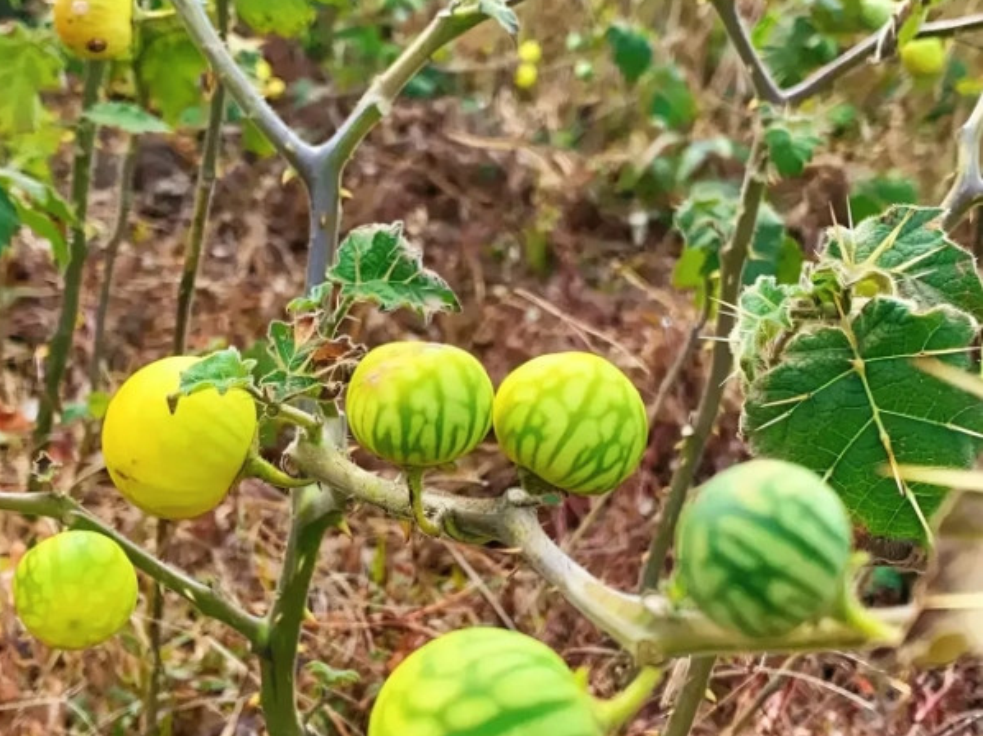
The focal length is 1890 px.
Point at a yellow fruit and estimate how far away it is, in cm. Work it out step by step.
Pixel: (176, 441)
Edges: (117, 391), (229, 487)
Span in the image = √((229 - 117)² + (487 - 391)²) = 148 px
Actual span ≈ 2.2 cm
Depth = focal length · actual span / span in the image = 1890 · 2.2 / 148 = 28.1 cm
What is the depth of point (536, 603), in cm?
55.8
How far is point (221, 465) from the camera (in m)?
0.280
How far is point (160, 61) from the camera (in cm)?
51.3
